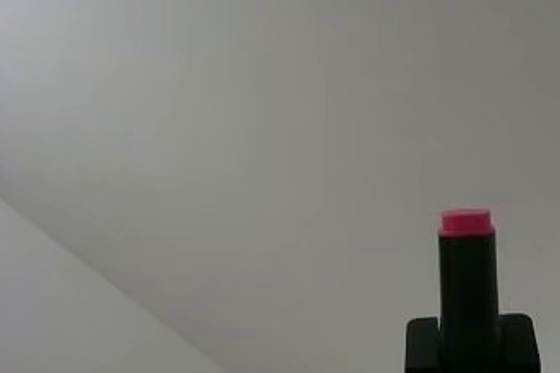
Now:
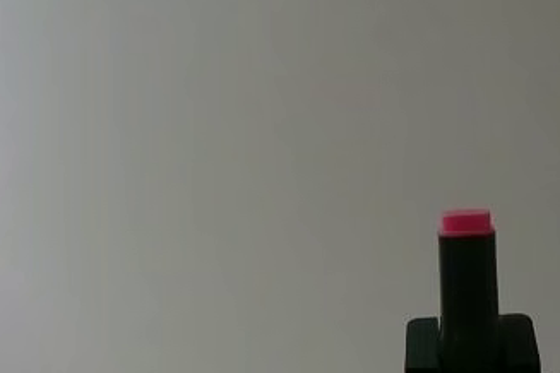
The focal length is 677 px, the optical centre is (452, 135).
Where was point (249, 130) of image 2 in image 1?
out of view
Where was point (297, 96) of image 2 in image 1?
out of view
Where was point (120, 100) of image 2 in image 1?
out of view
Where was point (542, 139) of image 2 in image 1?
out of view
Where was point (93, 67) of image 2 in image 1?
out of view
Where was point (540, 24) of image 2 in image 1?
out of view
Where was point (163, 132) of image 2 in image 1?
out of view
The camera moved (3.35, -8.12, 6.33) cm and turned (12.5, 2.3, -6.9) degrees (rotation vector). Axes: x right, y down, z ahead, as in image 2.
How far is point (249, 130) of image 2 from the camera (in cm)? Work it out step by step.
Same point in image 1: out of view, so can't triangulate
Depth by eye ≈ 31.4 cm
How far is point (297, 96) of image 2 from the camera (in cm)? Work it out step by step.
Same point in image 1: out of view, so can't triangulate
Depth by eye ≈ 29.3 cm
